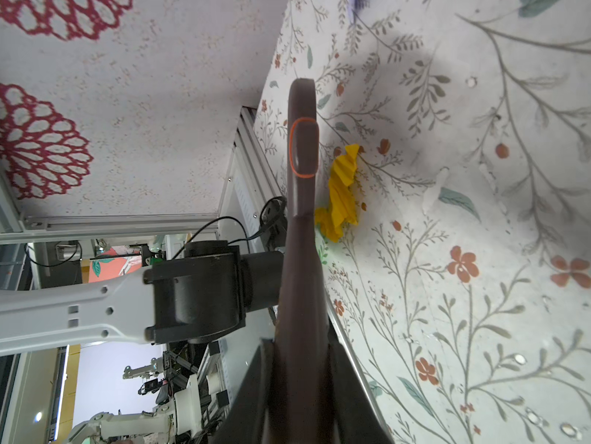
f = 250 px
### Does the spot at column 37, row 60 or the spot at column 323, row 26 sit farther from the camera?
spot at column 37, row 60

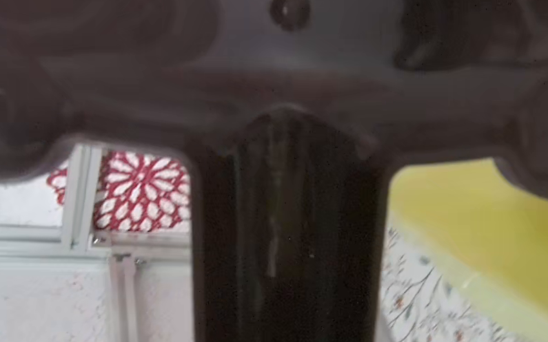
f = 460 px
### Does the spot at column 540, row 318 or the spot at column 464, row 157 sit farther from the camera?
spot at column 540, row 318

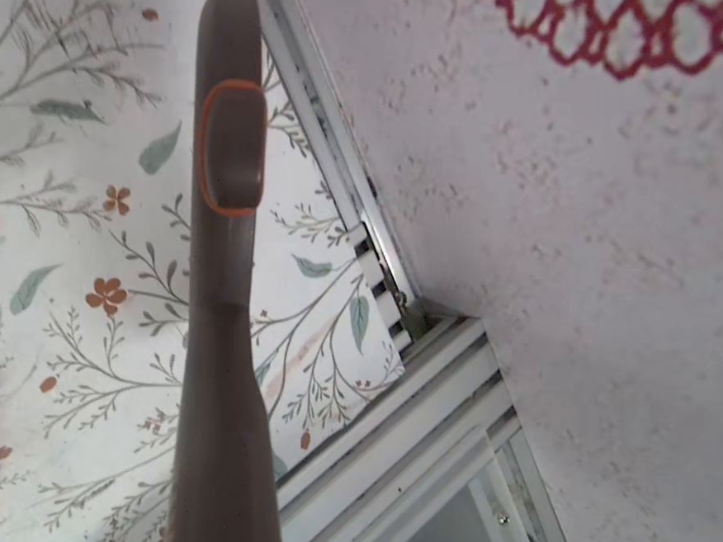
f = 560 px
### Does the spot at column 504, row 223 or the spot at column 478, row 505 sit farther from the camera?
spot at column 478, row 505

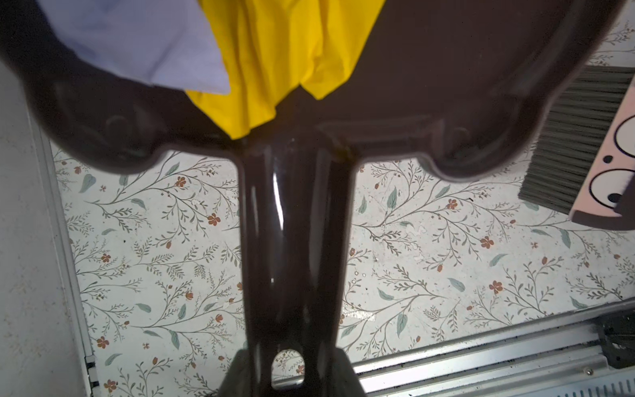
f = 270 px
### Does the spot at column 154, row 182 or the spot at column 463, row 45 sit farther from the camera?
spot at column 154, row 182

